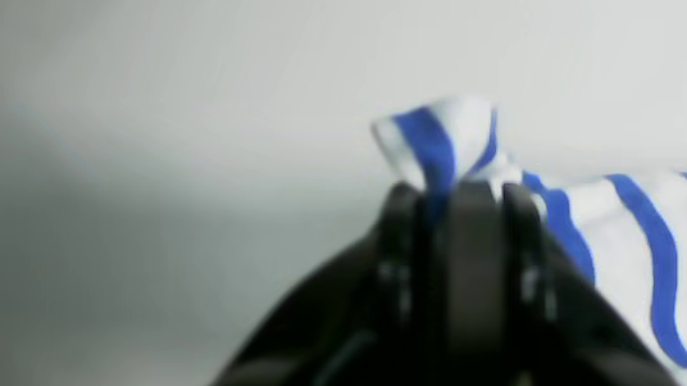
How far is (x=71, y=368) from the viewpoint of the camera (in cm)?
25.2

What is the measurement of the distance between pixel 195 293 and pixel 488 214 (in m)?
0.17

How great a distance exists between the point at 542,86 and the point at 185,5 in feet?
0.48

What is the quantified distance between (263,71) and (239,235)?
0.07 metres

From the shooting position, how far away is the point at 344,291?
0.09m

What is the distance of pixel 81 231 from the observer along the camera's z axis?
0.27m

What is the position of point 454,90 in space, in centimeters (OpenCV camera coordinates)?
(4.3, -3.9, 26.4)

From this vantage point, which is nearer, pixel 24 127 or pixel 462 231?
pixel 462 231

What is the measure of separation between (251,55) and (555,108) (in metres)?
0.12

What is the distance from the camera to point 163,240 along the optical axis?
263 millimetres

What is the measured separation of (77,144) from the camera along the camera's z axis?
284 millimetres

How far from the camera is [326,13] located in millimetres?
287

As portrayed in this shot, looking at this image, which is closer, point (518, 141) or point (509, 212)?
point (509, 212)

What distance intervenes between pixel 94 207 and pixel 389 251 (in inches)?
7.85

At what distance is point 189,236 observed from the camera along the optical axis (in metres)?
0.26

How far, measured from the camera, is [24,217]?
0.28 metres

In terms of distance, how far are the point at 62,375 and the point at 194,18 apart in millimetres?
144

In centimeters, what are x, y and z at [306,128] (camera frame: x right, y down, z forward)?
(-1.2, -2.4, 26.9)

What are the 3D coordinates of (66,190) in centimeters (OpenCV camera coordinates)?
(-10.1, 0.0, 27.7)

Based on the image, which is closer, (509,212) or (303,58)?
(509,212)

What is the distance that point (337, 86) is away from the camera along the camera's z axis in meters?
0.27
